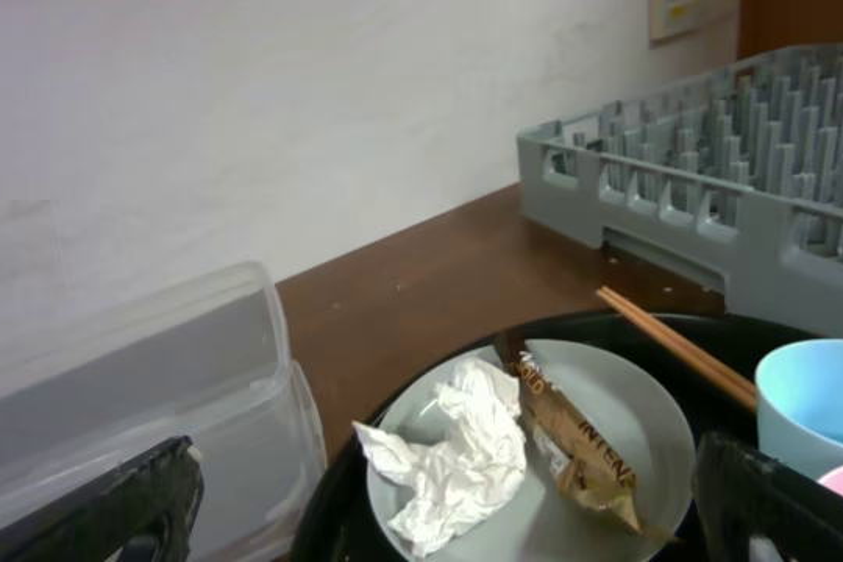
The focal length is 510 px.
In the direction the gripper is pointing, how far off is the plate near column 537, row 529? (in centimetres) 11.1 cm
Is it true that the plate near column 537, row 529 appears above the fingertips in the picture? No
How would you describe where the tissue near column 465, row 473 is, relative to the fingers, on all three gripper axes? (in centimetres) Right by 0.9 cm, down by 14.3 cm, forward by 13.1 cm
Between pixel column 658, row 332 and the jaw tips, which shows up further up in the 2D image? Pixel column 658, row 332
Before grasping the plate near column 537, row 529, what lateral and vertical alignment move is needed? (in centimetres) Right by 4.7 cm, down by 16.3 cm
